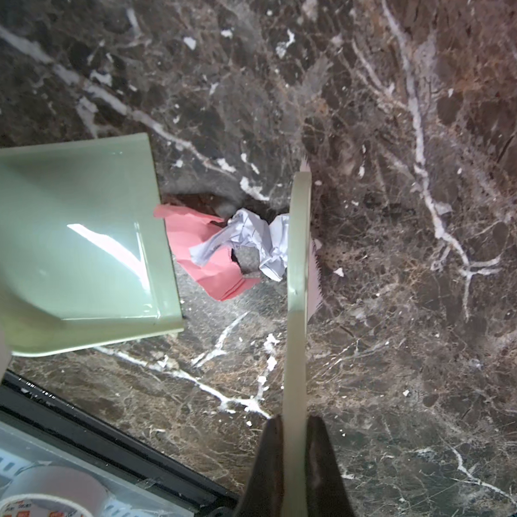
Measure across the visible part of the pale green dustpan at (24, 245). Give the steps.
Physical size ≈ 13.9 cm
Opposite edges: (14, 148), (36, 355)
Size in pixels = sqrt((36 - 14)^2 + (355 - 148)^2) = 208 px
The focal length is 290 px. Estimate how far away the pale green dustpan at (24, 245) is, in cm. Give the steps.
Depth = focal length * physical size / size in pixels = 290 * 13.9 / 208 = 19.4 cm
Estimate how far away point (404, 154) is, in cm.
18.8
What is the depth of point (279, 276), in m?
0.219
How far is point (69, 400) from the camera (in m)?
0.261
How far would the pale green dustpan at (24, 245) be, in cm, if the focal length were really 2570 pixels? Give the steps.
Depth = focal length * physical size / size in pixels = 2570 * 13.9 / 208 = 171.7 cm
